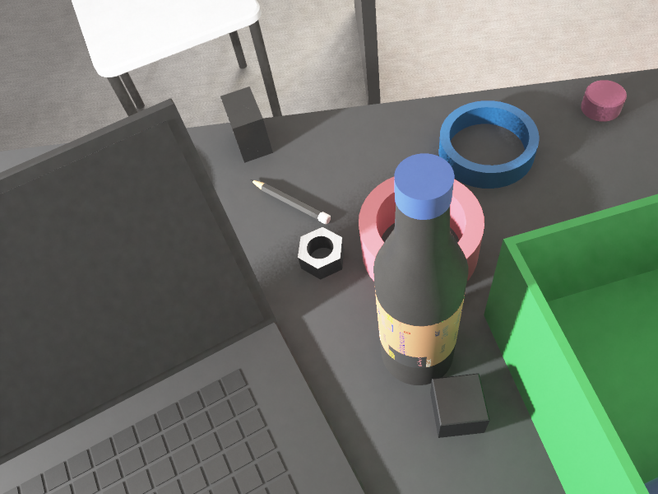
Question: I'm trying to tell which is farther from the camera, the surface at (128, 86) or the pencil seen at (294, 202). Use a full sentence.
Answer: Between the surface at (128, 86) and the pencil seen at (294, 202), the more distant from the lens is the surface at (128, 86).

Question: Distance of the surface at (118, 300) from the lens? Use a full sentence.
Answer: The depth of the surface at (118, 300) is 42.5 centimeters.

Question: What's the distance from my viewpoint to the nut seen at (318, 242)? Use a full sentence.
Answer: Along the camera's viewing axis, the nut seen at (318, 242) is 54.6 centimeters out.

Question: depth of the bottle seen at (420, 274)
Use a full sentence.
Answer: From the viewpoint of this photo, the bottle seen at (420, 274) is 34.0 centimeters away.

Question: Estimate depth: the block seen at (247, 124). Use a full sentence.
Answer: The camera is separated from the block seen at (247, 124) by 58.1 centimeters.

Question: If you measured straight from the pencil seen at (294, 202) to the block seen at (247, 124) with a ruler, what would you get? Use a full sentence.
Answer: Measured point to point, the pencil seen at (294, 202) and the block seen at (247, 124) are 9.0 centimeters apart.

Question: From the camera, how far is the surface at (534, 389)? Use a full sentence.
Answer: The distance between the camera and the surface at (534, 389) comes out to 42.5 centimeters.

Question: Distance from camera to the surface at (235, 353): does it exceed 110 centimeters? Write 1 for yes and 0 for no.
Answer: 0

